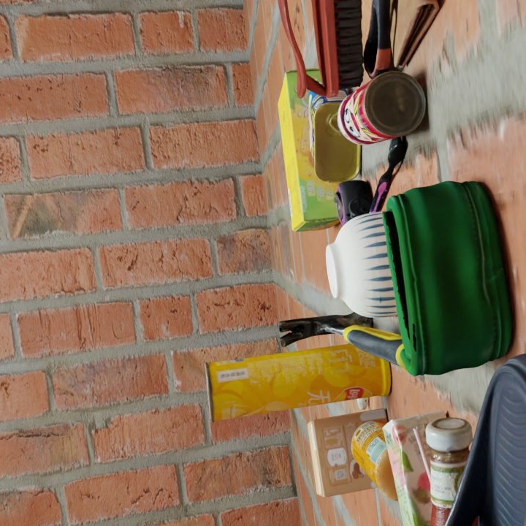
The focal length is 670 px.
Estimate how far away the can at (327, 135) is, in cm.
83.2
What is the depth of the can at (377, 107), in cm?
60.8
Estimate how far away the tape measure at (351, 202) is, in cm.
80.0
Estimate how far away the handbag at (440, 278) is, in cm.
48.0
